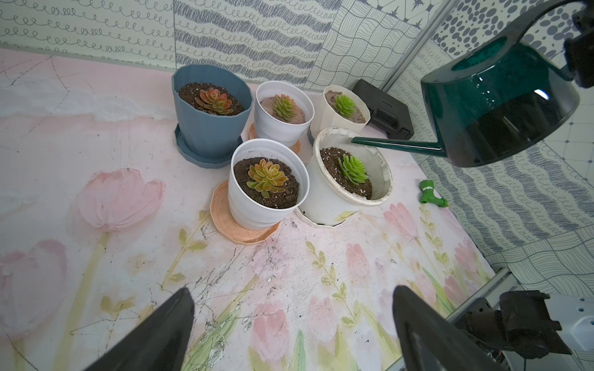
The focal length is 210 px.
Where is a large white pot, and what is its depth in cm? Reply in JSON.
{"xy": [331, 204], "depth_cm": 37.2}
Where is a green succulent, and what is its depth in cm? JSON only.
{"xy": [353, 168], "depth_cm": 40.1}
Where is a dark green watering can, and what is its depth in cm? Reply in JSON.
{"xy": [500, 98], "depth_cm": 28.5}
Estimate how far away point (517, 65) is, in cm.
27.2
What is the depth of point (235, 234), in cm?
37.0
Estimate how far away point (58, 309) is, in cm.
24.9
